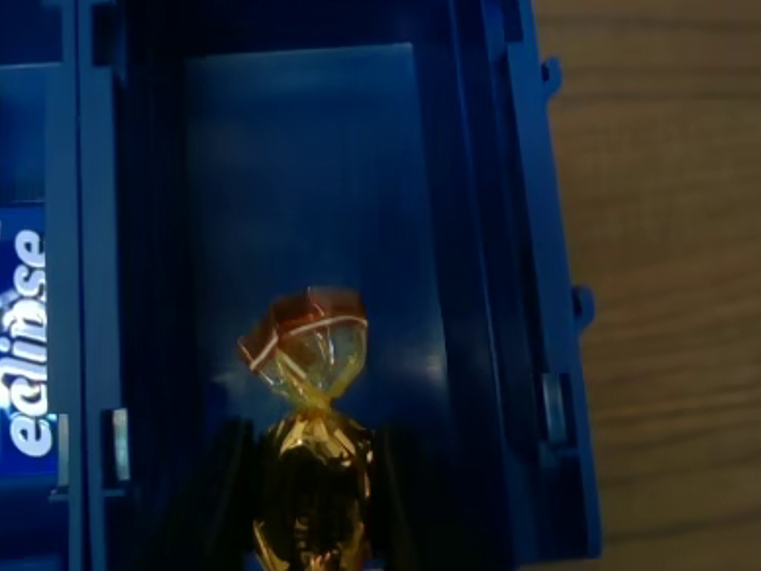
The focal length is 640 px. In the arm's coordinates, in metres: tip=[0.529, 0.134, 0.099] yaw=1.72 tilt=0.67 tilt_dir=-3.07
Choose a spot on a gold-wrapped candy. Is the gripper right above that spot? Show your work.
Gold-wrapped candy: pixel (306, 377)
Going straight down, the gripper lands at: (329, 421)
Gap right in the image ≈ -0.004 m
Gap up in the image ≈ 0.007 m
Image right, in the arm's axes = (cos(yaw), sin(yaw)) = (cos(1.72), sin(1.72)) = (-0.149, 0.989)
Image up, in the arm's axes = (-sin(yaw), cos(yaw)) = (-0.989, -0.149)
Move = gap right · image right + gap up · image up = -0.004 · (-0.149, 0.989) + 0.007 · (-0.989, -0.149) = (-0.006, -0.005) m
Goal = tip + move = (0.529, 0.134) + (-0.006, -0.005) = (0.523, 0.129) m
Distance to move = √((-0.006)² + (-0.005)²) = 0.008 m
Lined up (within 0.02 m)? 0.008 < 0.02, so yes
